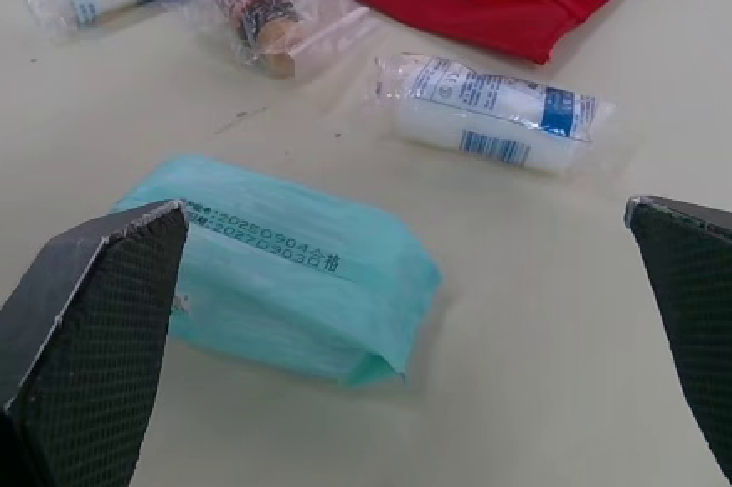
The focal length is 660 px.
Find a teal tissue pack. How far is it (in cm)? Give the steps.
Location: (282, 271)
Edges: (244, 356), (295, 184)
Size in pixels = sqrt((295 - 244)^2 + (356 - 184)^2) = 179 px
Real size: about 5.0 cm
Depth = focal length * real size / size in pixels = 660 * 5.0 / 179 = 18.4 cm
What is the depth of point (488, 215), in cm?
21.3
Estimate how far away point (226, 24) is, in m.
0.29
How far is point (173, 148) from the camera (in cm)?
23.7
